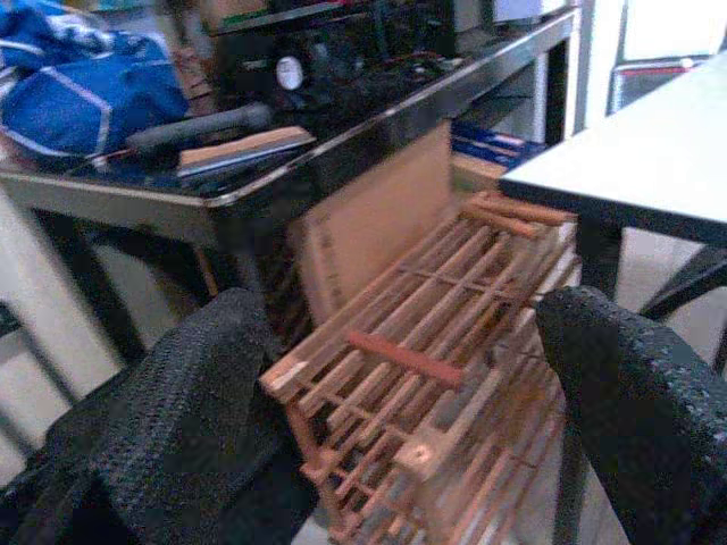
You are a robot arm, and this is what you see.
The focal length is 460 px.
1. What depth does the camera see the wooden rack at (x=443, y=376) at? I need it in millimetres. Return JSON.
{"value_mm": 502}
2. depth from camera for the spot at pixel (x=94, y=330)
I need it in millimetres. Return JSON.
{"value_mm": 1038}
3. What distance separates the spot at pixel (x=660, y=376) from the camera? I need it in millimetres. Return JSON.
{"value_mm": 66}
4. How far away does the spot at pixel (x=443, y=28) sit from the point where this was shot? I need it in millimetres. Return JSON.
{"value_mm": 826}
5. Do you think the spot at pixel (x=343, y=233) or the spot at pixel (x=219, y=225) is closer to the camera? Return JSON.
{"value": "spot at pixel (x=219, y=225)"}
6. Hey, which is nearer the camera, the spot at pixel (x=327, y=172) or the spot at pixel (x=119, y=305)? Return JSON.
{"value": "spot at pixel (x=327, y=172)"}
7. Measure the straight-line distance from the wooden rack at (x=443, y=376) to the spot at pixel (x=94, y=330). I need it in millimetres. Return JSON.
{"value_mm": 879}
